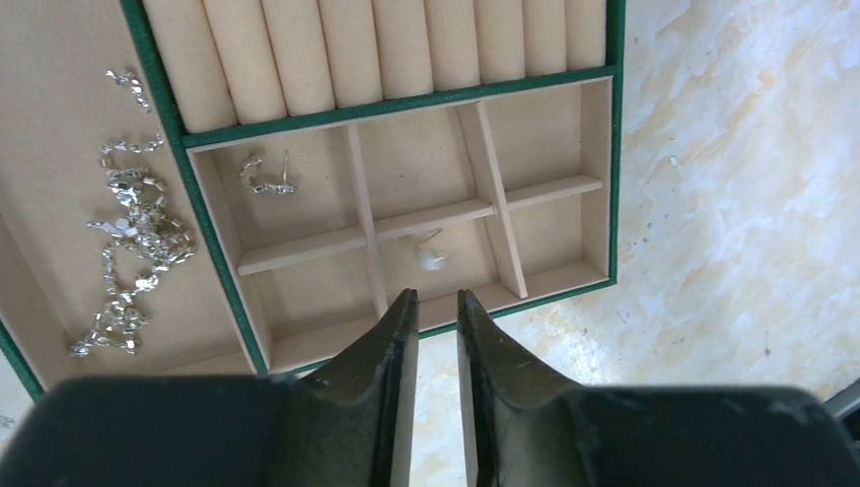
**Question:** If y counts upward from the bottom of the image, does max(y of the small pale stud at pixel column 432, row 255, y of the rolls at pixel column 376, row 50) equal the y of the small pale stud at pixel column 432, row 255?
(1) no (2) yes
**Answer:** 1

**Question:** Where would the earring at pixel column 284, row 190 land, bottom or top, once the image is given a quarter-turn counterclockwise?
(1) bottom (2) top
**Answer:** 1

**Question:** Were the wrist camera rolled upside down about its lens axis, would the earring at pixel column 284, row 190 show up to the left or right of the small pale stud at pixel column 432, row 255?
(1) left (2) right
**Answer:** 2

